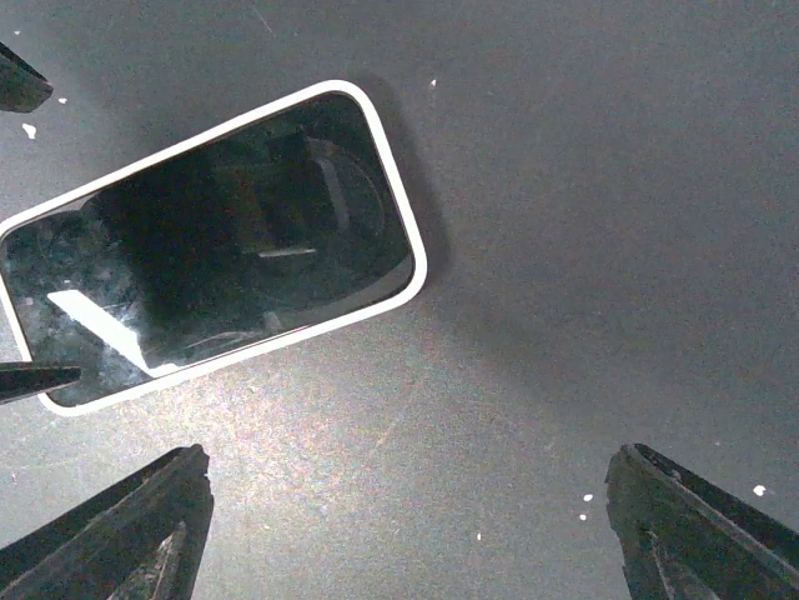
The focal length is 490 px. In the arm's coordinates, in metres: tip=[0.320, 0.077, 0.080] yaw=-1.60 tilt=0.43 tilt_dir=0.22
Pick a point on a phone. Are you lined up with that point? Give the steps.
Phone: at (265, 234)
Spot straight below the gripper: (431, 390)
Gap right in the picture ~ -0.056 m
Gap up in the picture ~ 0.053 m
Picture right, in the arm's axes = (cos(yaw), sin(yaw)) = (cos(-1.60), sin(-1.60)) = (-0.029, -1.000)
Picture up, in the arm's axes = (-sin(yaw), cos(yaw)) = (1.000, -0.029)
Move = gap right * picture right + gap up * picture up = -0.056 * (-0.029, -1.000) + 0.053 * (1.000, -0.029) = (0.055, 0.054) m
New position = tip + move = (0.320, 0.077) + (0.055, 0.054) = (0.375, 0.131) m
Distance to move = sqrt(0.055**2 + 0.054**2) = 0.077 m
Lined up (within 0.02 m)? 0.077 >= 0.02, so no
